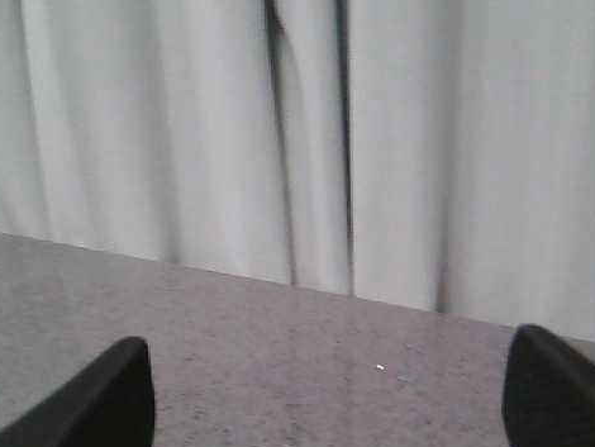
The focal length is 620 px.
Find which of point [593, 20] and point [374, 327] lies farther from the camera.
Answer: As for point [593, 20] and point [374, 327], the farther away is point [374, 327].
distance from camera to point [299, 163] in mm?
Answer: The photo places point [299, 163] at a depth of 670 mm.
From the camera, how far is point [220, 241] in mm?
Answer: Judging by eye, point [220, 241] is 760 mm from the camera.
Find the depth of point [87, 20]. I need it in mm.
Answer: The estimated depth of point [87, 20] from the camera is 701 mm.
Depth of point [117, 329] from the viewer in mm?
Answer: In this image, the depth of point [117, 329] is roughly 659 mm.
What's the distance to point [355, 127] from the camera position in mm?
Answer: From where the picture was taken, point [355, 127] is about 614 mm away.
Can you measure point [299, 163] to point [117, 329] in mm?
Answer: The straight-line distance between point [299, 163] and point [117, 329] is 257 mm.
